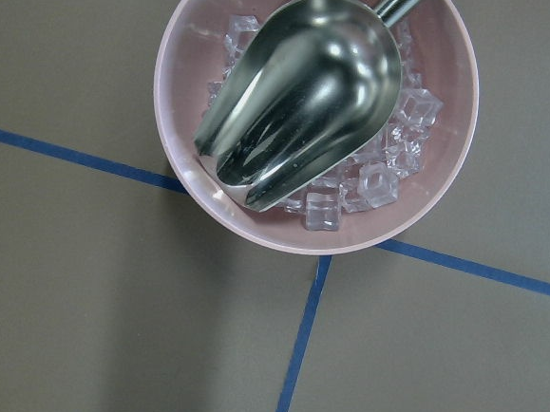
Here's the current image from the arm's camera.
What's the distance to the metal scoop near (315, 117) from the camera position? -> 29.0 cm
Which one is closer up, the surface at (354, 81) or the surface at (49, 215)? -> the surface at (354, 81)
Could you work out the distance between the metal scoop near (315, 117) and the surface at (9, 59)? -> 26.7 cm
